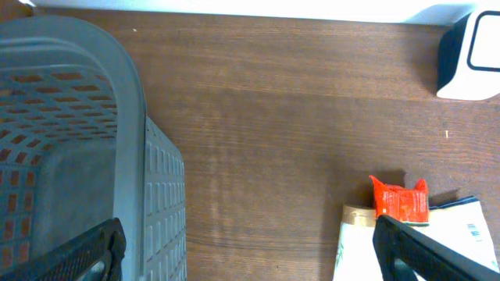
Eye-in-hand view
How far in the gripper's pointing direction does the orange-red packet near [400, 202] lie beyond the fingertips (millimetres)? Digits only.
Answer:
224
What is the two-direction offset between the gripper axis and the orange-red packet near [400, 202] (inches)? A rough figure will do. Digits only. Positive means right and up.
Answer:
(+9, -7)
